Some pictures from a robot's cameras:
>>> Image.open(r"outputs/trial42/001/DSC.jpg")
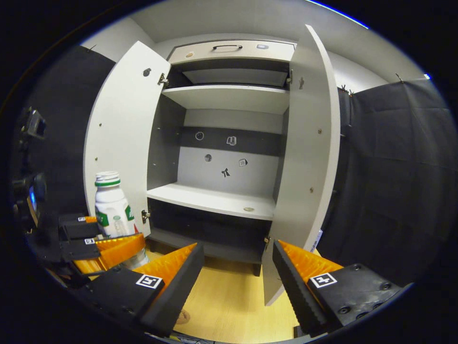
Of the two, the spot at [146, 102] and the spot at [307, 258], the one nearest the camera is the spot at [307, 258].
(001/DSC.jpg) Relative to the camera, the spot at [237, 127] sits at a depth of 676 millimeters.
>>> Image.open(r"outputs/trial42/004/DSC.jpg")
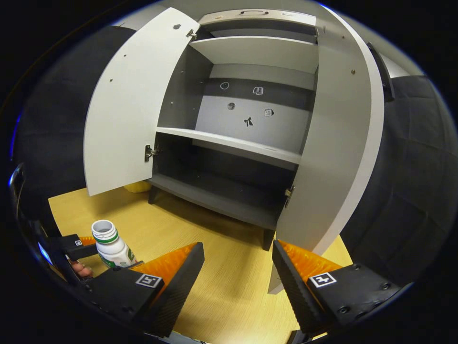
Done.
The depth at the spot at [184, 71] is 448 millimeters.
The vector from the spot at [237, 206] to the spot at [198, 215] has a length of 171 millimeters.
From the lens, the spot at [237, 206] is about 471 millimeters away.
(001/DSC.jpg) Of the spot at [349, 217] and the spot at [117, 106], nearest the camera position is the spot at [117, 106].
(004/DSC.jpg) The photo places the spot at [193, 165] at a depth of 710 millimeters.
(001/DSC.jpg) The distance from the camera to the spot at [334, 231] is 830 millimeters.
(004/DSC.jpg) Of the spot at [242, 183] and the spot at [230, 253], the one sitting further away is the spot at [242, 183].
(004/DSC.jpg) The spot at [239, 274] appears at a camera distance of 316 millimeters.
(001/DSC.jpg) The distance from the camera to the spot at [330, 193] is 161 millimeters.
